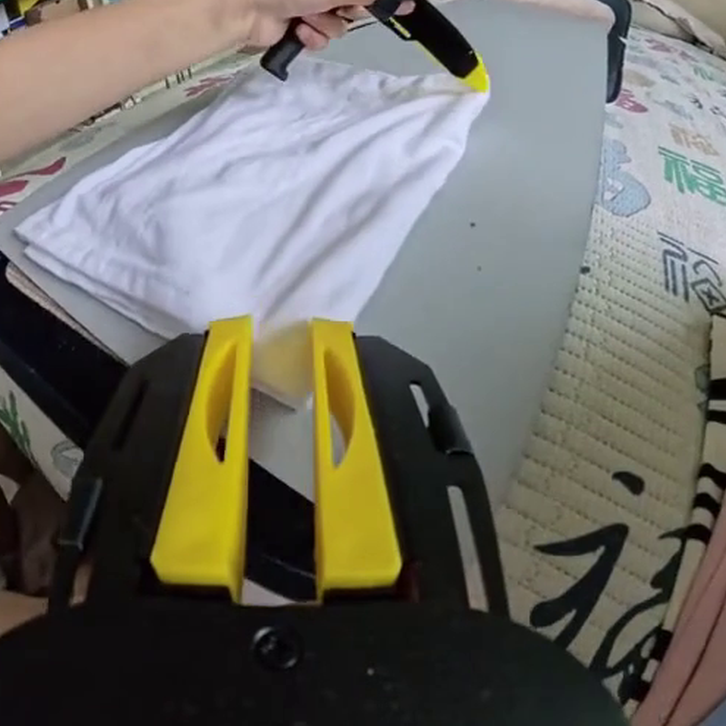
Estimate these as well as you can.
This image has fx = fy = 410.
Is it the case that the spot at column 578, row 60 is closer to the camera than the spot at column 399, row 475?
Answer:
nope
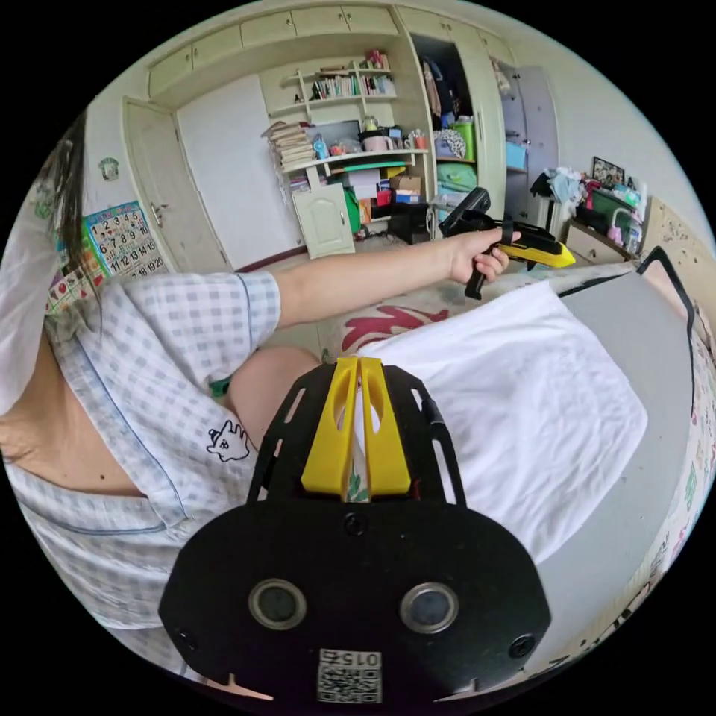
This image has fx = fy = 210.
Is it the case that the spot at column 310, row 227 is closer to the camera than the spot at column 203, row 432?
Answer:
nope
